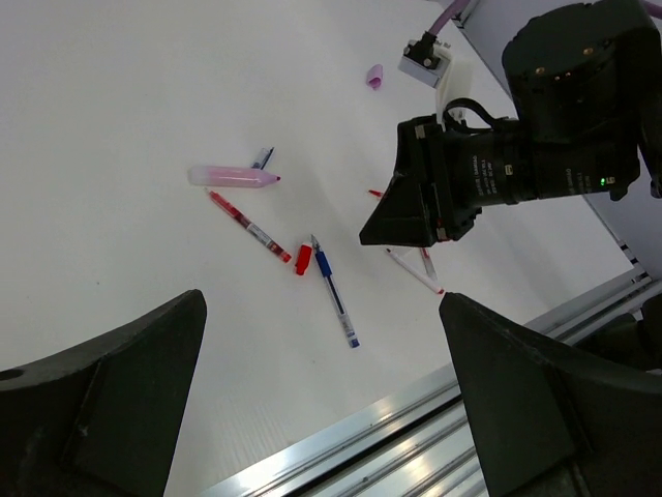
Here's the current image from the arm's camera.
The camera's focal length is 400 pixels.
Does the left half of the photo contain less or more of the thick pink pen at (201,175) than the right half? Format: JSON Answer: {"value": "more"}
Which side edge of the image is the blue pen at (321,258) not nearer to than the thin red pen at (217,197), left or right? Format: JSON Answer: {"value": "left"}
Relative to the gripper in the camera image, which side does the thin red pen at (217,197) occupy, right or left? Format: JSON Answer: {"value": "left"}
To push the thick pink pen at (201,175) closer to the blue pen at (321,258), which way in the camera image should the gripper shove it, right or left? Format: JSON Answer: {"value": "right"}
